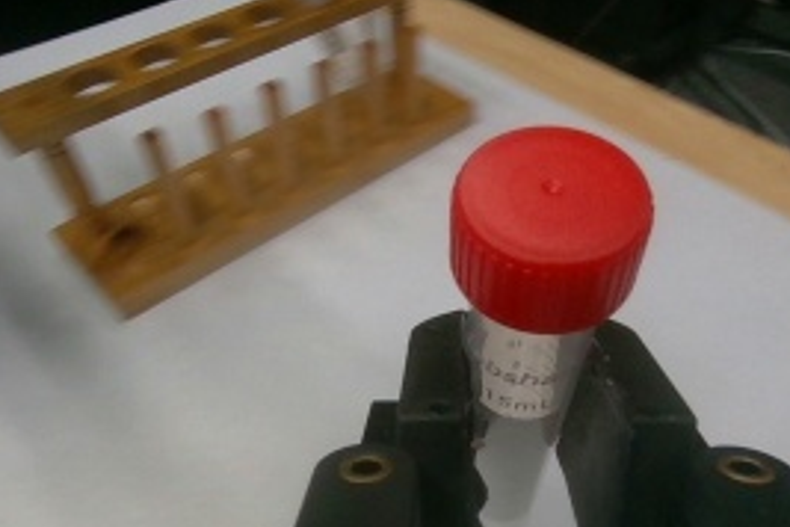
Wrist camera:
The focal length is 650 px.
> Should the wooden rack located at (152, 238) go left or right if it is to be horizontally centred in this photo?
right
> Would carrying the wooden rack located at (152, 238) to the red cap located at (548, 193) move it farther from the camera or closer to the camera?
closer
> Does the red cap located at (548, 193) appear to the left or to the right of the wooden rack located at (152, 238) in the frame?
right
